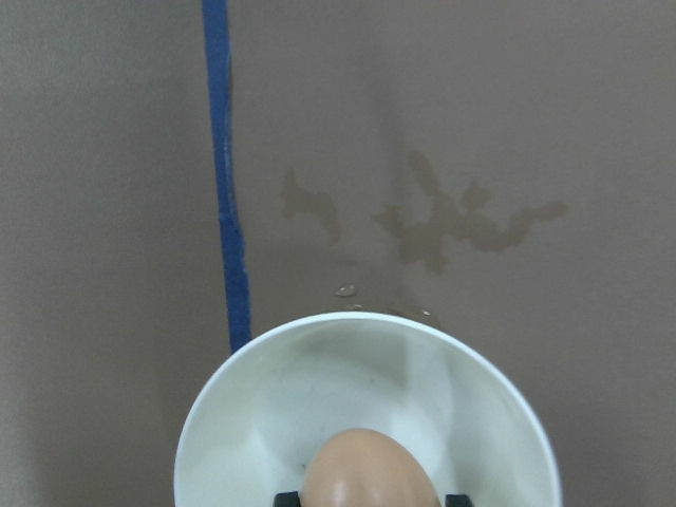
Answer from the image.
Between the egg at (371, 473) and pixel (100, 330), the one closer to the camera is the egg at (371, 473).
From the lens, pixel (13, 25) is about 0.202 meters away.
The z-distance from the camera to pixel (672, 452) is 0.183 meters.
